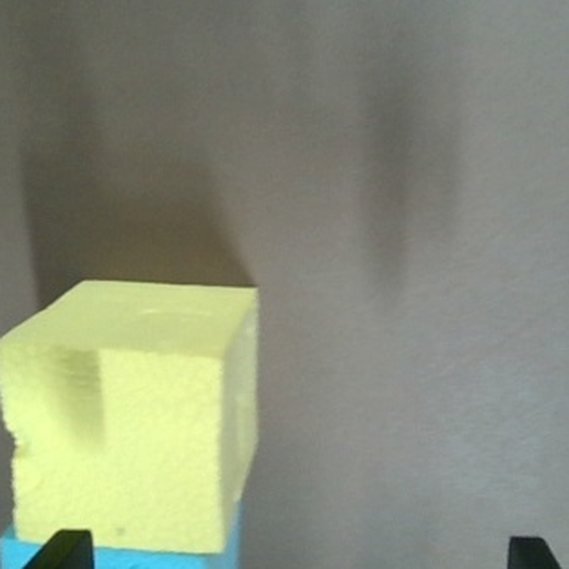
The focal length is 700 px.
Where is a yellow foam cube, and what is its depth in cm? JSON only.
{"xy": [129, 379], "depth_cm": 17.4}
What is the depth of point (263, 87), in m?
0.215
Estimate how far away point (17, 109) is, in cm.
21.8
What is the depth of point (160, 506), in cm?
18.3
